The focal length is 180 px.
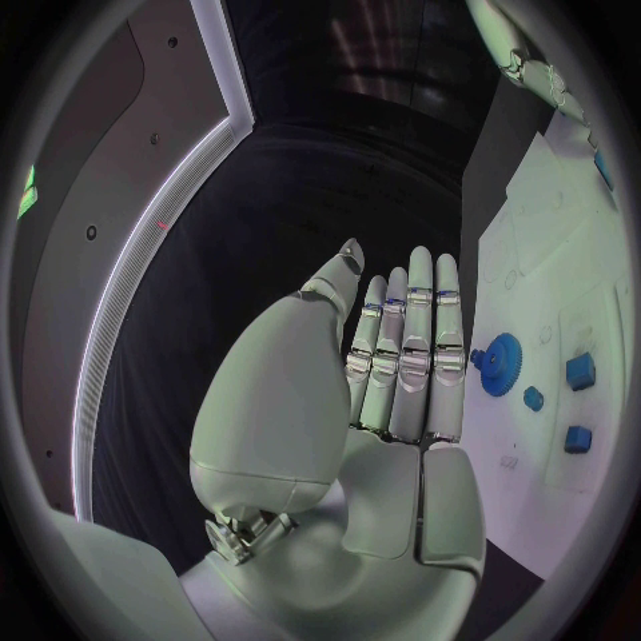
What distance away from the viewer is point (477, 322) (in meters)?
0.222

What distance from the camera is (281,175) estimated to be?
0.918 m

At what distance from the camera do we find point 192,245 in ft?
2.819

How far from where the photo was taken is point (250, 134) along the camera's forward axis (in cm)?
126.0

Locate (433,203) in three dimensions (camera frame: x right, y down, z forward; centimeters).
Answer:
(53.8, -46.0, 71.9)

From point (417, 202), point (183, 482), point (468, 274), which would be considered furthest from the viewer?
point (417, 202)

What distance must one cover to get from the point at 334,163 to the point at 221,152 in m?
1.078

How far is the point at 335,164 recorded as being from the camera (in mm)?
877

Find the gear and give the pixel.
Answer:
[502,362]

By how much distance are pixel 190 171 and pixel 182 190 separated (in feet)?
0.473

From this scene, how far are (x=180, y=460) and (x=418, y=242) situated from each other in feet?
4.031

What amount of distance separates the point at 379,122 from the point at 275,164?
73.1 cm

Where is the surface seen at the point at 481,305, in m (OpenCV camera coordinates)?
(0.254, -0.021, 0.225)

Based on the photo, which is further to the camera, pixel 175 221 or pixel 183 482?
pixel 175 221

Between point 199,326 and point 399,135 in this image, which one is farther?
point 399,135

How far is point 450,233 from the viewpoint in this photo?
0.661 meters

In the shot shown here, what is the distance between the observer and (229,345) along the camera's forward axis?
0.643m

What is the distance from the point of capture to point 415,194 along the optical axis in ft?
2.449
